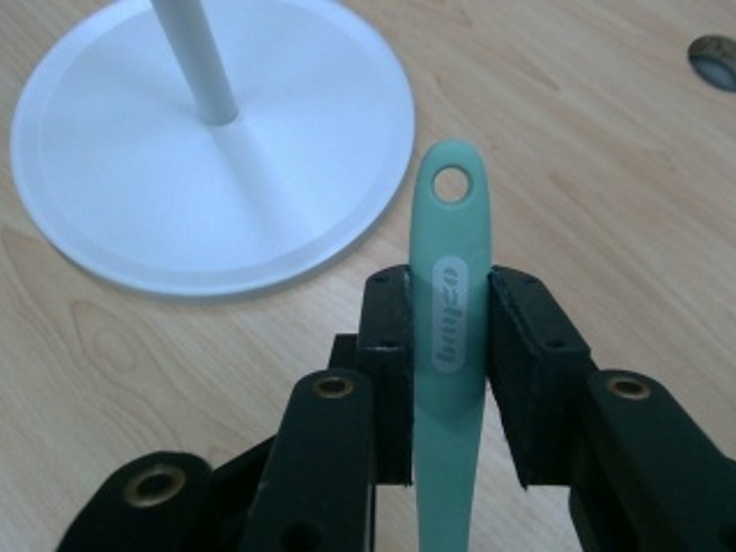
Input: How far away does the mint-green handle located at (x=447, y=311) sit from the point where this was shot in cm?
Output: 9.8 cm
Input: Quick one: how much further out is the spot at (x=79, y=125) than the spot at (x=652, y=373) in cm?
Output: 3.8 cm
Input: the spot at (x=63, y=449) further than 10 cm from cam
Output: yes
Input: what depth is the spot at (x=569, y=449) at
I need it in cm.
Output: 7.5 cm
Input: Compute the norm of the vector from the spot at (x=638, y=231) to the spot at (x=118, y=364). I need it in cm.
Output: 26.8 cm
Input: i need the depth for the spot at (x=488, y=403)
I need it in cm.
Output: 22.5 cm
Input: Distance of the spot at (x=118, y=364) from the lens in cm?
Output: 23.3 cm
Input: The spot at (x=638, y=231) is how far from the camera in cm?
Output: 26.0 cm
